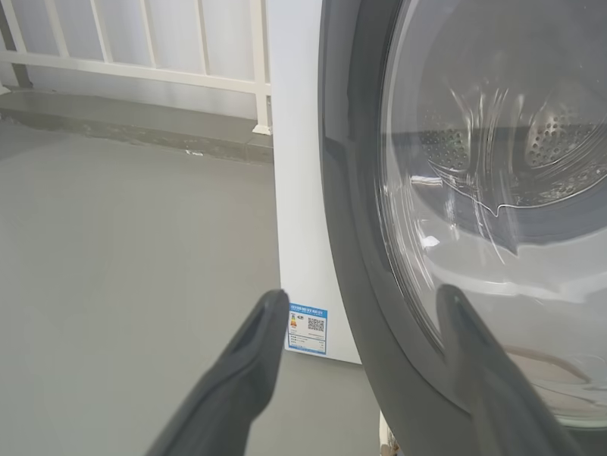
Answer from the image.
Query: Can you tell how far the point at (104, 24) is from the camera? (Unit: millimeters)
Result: 1222 mm
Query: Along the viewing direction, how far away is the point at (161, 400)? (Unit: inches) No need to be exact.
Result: 23 in
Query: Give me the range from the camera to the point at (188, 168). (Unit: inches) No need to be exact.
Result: 47 in
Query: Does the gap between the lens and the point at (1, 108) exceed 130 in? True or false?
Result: false
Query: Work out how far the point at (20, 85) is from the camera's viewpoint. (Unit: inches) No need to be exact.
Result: 57 in
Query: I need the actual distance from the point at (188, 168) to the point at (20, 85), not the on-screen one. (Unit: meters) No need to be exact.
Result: 0.75 m
